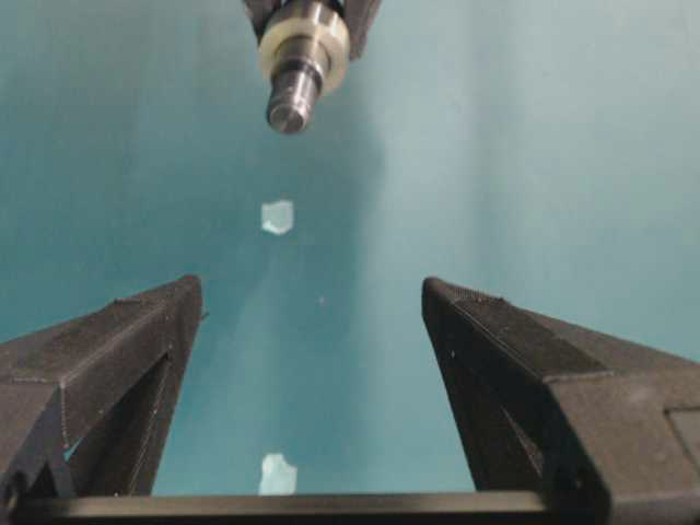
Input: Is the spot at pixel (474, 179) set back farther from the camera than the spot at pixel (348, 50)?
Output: yes
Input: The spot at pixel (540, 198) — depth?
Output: about 0.264m
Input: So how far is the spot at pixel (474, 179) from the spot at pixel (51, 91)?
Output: about 0.164m
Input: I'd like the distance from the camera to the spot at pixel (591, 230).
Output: about 0.260m
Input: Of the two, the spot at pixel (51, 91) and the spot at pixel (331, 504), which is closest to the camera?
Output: the spot at pixel (331, 504)
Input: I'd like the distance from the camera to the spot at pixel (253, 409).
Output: about 0.224m
